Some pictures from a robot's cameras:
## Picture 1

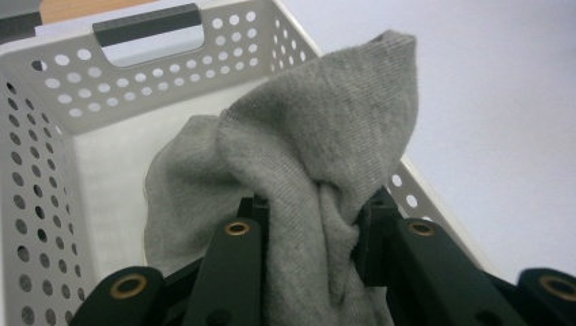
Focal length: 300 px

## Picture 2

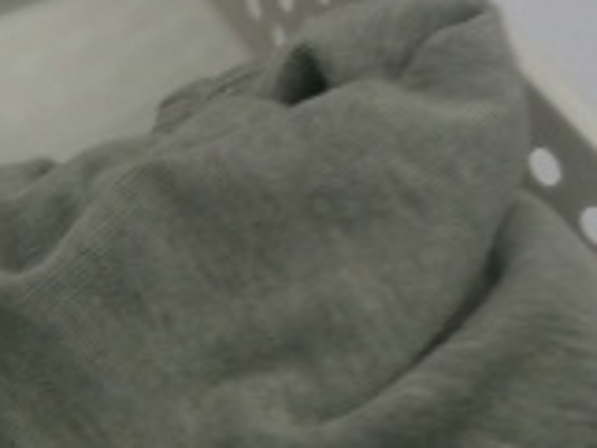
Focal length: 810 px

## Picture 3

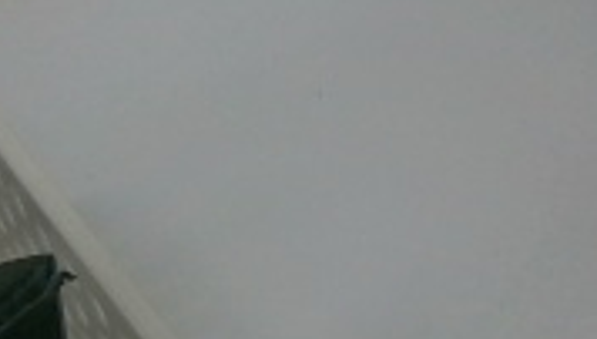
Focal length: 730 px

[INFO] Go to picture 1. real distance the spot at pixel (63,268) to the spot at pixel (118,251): 4.3cm.
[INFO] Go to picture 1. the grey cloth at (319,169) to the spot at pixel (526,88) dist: 36.9cm.
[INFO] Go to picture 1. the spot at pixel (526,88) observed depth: 33.1cm.
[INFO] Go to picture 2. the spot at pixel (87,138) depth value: 23.8cm.
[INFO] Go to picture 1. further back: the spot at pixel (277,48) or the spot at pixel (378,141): The spot at pixel (277,48).
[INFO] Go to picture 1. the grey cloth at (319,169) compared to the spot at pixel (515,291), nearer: The spot at pixel (515,291).
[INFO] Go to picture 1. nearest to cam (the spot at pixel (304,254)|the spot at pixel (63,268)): The spot at pixel (304,254).
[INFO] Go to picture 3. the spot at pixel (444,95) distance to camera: 35.4cm.
